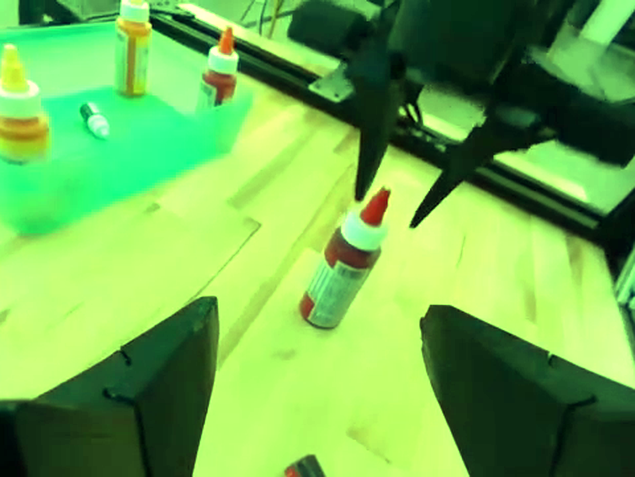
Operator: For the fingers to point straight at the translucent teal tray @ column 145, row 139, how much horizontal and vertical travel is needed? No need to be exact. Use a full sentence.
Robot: The end effector points straight at the translucent teal tray @ column 145, row 139 after shifting 122 millimeters to the left and 17 millimeters up.
